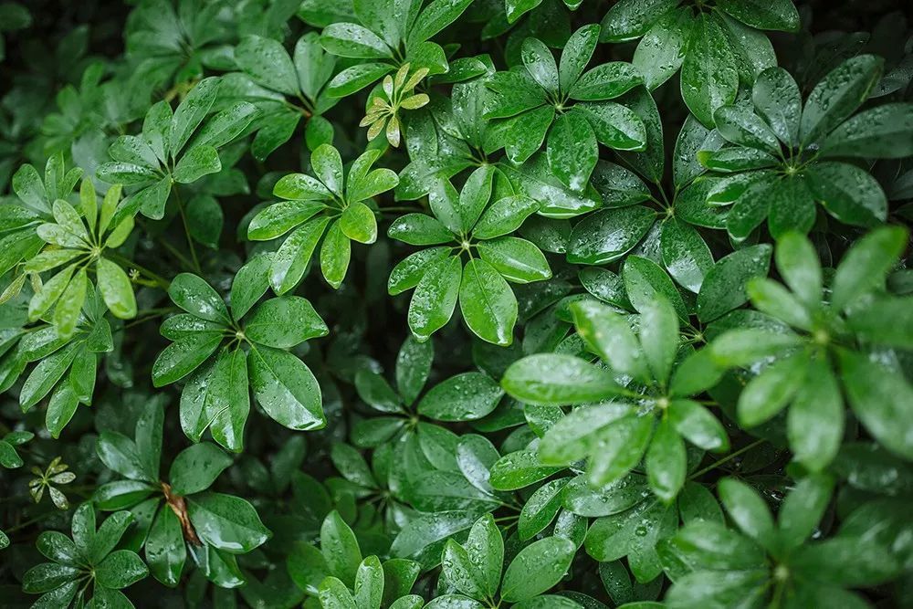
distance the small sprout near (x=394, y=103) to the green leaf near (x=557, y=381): 27.3 cm.
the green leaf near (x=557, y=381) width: 3.3 cm.
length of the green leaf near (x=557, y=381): 7.6 cm.
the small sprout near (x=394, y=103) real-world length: 7.0 cm.
